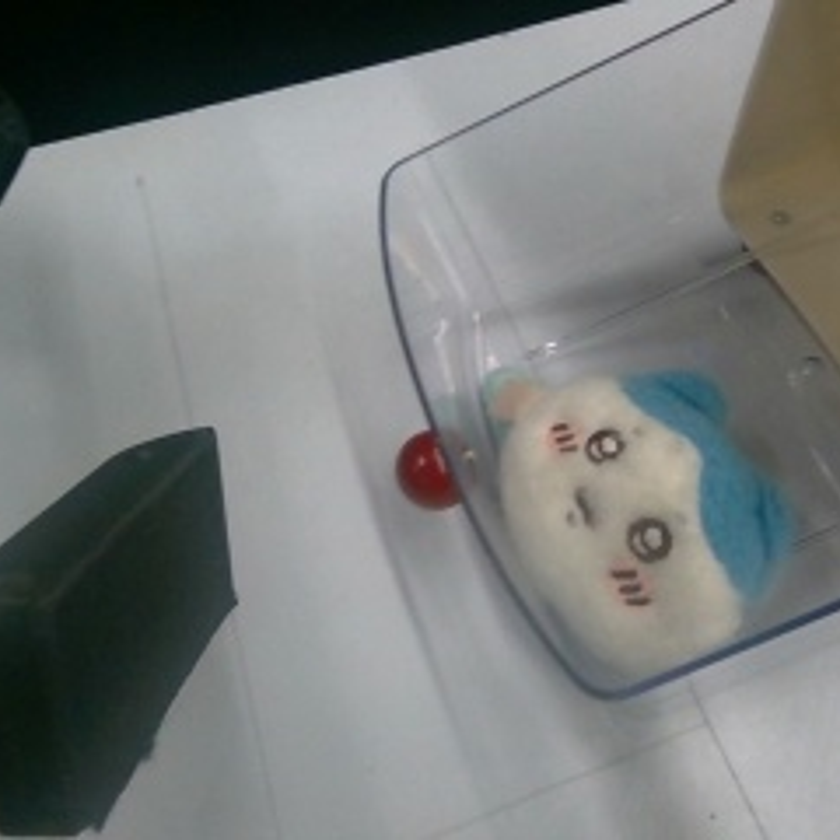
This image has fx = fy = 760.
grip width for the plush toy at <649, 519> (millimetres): 54
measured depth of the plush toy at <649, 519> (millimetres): 146
